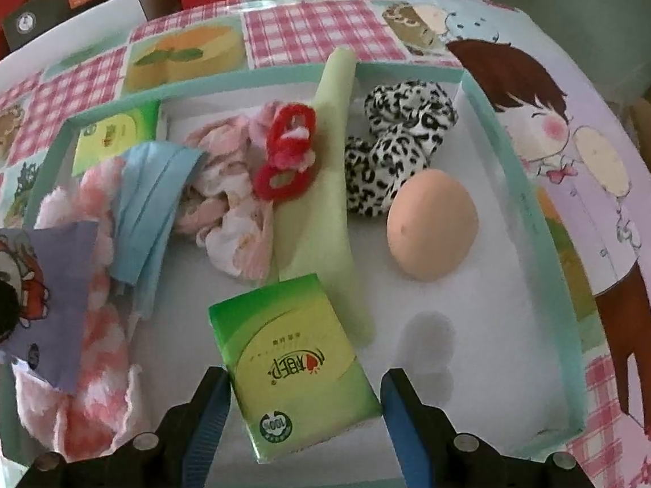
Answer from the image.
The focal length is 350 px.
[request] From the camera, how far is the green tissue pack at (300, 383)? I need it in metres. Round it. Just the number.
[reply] 0.11
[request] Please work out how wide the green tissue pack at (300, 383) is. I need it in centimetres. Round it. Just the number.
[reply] 4
